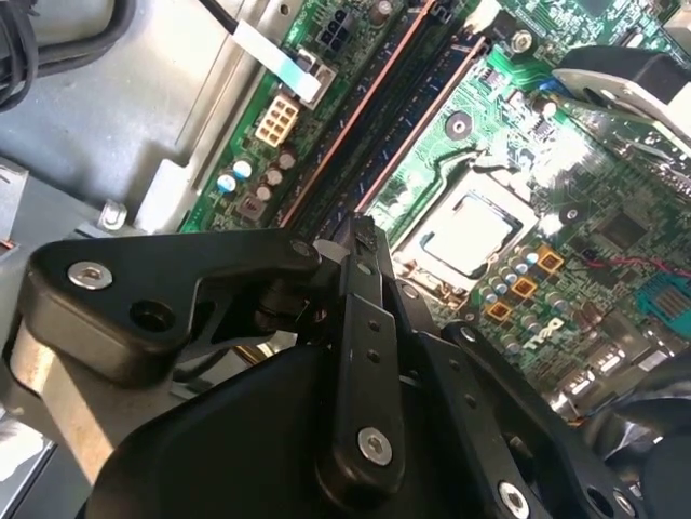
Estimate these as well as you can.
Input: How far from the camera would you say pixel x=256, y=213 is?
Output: 0.196 meters
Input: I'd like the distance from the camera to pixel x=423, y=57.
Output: 0.169 meters
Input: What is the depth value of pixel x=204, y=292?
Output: 0.087 meters
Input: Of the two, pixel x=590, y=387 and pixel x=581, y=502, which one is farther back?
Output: Pixel x=590, y=387
